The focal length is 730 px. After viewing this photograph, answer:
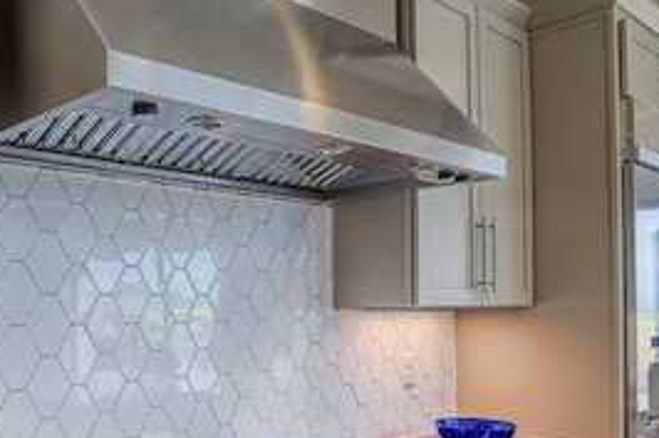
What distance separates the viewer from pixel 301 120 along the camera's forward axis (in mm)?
1456

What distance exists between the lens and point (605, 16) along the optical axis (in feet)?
9.06

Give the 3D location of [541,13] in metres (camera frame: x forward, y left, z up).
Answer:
(2.89, -0.71, 0.70)

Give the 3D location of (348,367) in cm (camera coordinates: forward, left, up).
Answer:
(247, -5, -51)

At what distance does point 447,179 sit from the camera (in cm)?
205

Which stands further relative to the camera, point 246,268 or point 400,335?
point 400,335

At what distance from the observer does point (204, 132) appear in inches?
57.8

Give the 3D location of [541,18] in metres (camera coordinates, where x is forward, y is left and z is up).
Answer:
(2.90, -0.71, 0.68)

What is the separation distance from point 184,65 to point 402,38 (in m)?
1.21

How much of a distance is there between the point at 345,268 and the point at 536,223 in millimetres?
807

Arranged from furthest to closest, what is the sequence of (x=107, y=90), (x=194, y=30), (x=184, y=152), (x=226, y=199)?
(x=226, y=199), (x=184, y=152), (x=194, y=30), (x=107, y=90)

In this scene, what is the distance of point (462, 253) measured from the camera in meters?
2.49

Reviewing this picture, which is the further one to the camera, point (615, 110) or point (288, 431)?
point (615, 110)

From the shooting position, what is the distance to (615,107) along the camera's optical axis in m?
2.72

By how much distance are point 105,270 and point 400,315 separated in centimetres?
128

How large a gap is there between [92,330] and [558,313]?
1.71 meters

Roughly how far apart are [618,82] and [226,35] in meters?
1.69

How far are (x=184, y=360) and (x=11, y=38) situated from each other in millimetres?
967

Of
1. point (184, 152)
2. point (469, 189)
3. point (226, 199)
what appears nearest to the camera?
point (184, 152)

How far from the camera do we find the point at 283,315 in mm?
2257

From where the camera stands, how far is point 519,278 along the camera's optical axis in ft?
9.03

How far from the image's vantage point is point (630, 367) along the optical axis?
2.62 metres

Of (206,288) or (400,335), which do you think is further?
(400,335)
